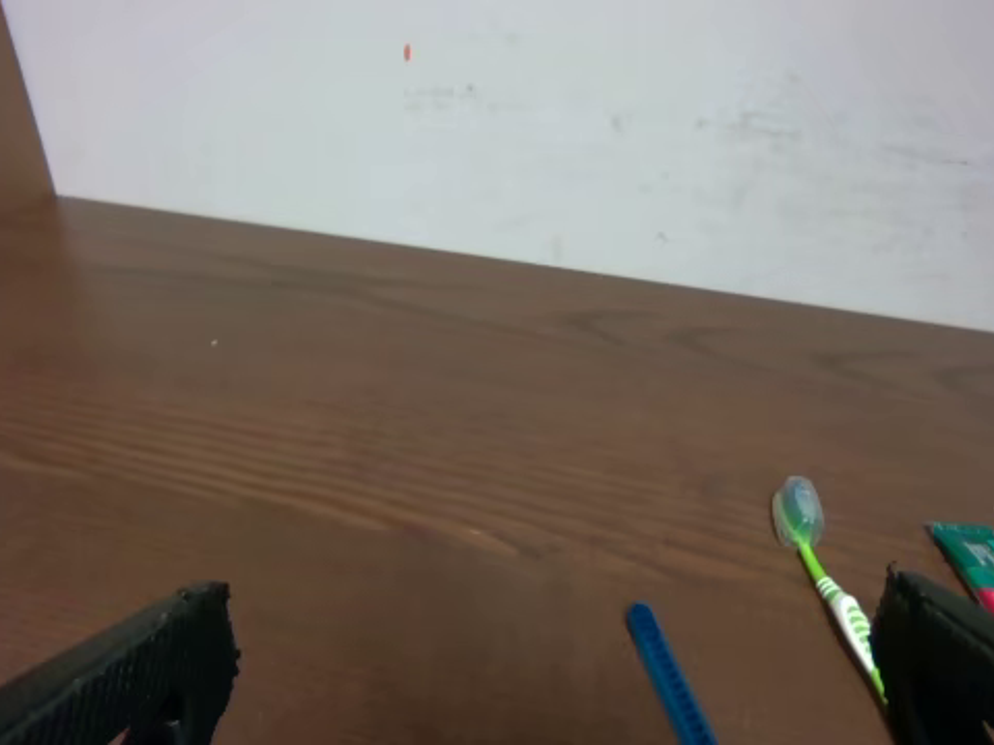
Prompt: To slide the toothbrush located at (796, 505) toward the toothpaste located at (972, 547), which way should I push it, left or right, from the camera's view?
Response: right

Prompt: Rotate the picture so its right edge becomes the top. Is the toothbrush located at (796, 505) now above or below the toothpaste located at (972, 547)?
Response: below

